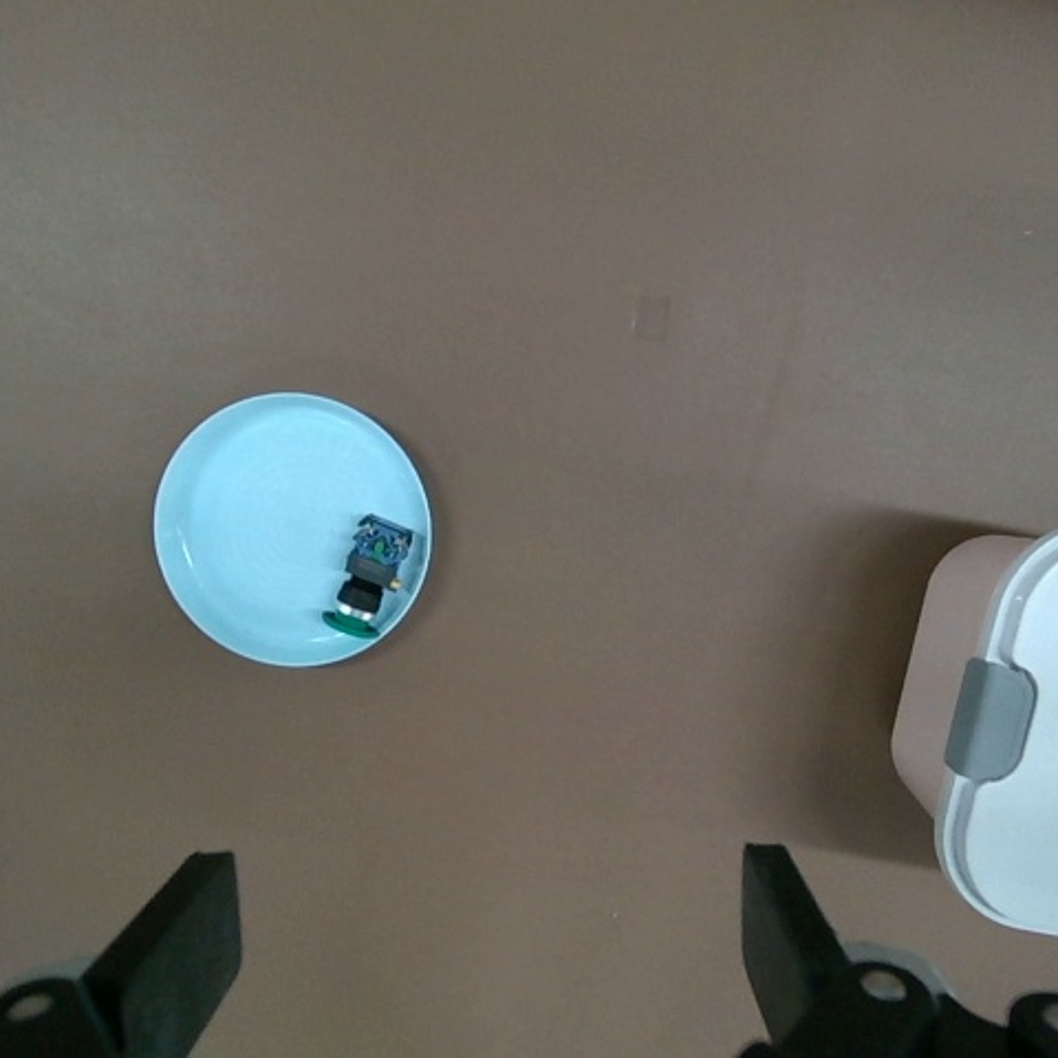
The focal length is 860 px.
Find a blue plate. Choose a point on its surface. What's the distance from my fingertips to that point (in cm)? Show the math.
Where the fingertips would meet: pixel (495, 861), depth ≈ 16.4 cm
Blue plate: pixel (265, 494), depth ≈ 58.1 cm
Ahead = object depth − fingertip depth = 58.1 − 16.4 = 41.7 cm
Right of the fingertips ≈ -18.3 cm
Down from the fingertips ≈ -9.2 cm
Straight-line distance = √(ahead² + right² + down²) = √(41.7² + (-18.3)² + (-9.2)²) = 46.5 cm
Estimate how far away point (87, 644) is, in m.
0.594
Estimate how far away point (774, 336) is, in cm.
57.9
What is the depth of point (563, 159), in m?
0.559
